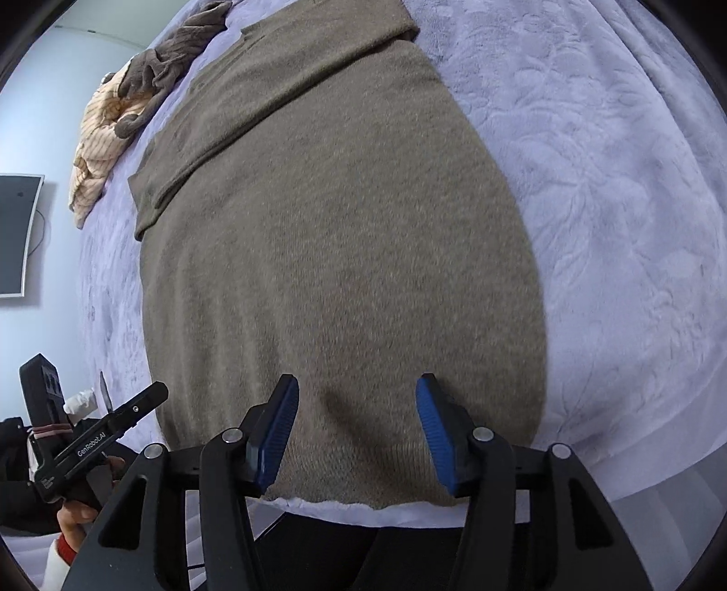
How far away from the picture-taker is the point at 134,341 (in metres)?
0.308

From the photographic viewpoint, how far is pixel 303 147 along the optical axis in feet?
0.590

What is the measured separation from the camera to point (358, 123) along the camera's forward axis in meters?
0.161

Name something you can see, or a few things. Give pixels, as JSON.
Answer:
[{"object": "dark wall screen", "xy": [16, 236]}]

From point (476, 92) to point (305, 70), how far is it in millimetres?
151

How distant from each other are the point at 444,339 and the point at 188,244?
250 millimetres

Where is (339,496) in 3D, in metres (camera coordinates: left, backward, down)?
(0.014, -0.134, 0.118)

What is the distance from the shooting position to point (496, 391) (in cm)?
11.5

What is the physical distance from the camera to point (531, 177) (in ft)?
0.387

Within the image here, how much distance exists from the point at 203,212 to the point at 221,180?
3.5cm

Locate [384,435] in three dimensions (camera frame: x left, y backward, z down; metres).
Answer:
(-0.011, -0.130, 0.071)

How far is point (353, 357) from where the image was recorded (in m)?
0.143

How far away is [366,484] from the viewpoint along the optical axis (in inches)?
5.10

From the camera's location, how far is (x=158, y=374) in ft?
0.813

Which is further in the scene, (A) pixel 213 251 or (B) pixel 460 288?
(A) pixel 213 251

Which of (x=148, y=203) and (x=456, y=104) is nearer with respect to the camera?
(x=456, y=104)

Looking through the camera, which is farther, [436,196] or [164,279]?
[164,279]

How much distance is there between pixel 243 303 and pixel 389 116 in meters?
0.160
